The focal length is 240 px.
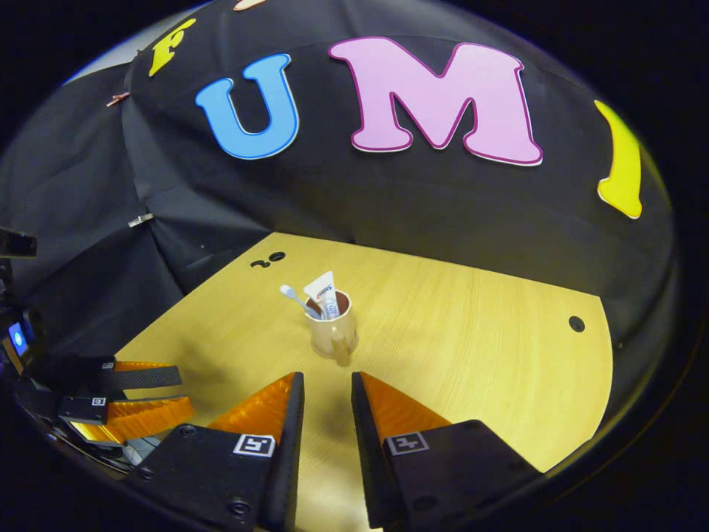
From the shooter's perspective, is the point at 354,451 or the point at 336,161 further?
the point at 336,161

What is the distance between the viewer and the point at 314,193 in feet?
1.92

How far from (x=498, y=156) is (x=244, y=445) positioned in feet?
1.67

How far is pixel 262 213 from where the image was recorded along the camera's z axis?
0.73 m

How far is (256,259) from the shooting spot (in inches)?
27.51

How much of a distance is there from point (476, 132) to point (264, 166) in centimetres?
52.6

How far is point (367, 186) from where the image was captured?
0.51 meters

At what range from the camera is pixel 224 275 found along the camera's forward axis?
641 mm

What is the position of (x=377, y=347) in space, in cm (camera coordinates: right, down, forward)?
(4.3, 16.4, 40.0)

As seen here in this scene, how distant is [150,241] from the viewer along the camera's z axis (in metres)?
0.72

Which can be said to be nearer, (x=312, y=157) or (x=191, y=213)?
(x=312, y=157)

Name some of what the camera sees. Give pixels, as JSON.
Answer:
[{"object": "toothpaste", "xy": [323, 292]}]

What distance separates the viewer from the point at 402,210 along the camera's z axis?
52.9 cm

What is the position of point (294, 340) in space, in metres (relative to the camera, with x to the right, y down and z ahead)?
(-0.114, 0.163, 0.428)

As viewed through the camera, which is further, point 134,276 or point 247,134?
point 134,276

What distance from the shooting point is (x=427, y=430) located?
0.07 meters

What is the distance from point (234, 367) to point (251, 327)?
0.368 feet

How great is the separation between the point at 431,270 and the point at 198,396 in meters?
0.61
